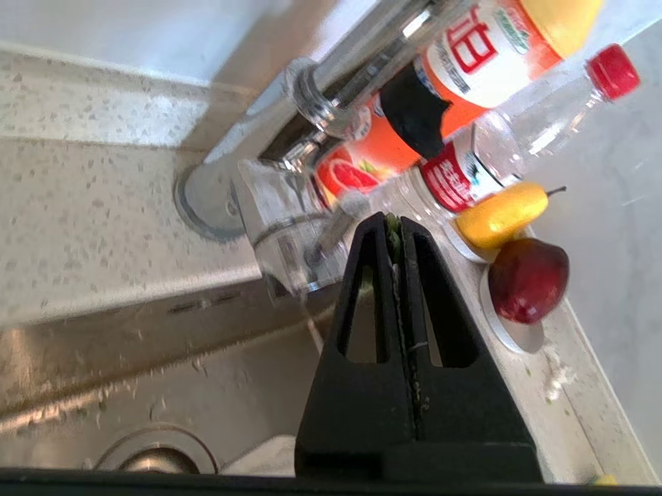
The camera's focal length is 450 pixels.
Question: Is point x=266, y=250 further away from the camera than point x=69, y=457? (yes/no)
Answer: No

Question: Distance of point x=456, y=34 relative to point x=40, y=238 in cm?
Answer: About 25.0 cm

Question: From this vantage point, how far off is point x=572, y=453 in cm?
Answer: About 45.6 cm

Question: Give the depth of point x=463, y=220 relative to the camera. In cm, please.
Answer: About 46.9 cm

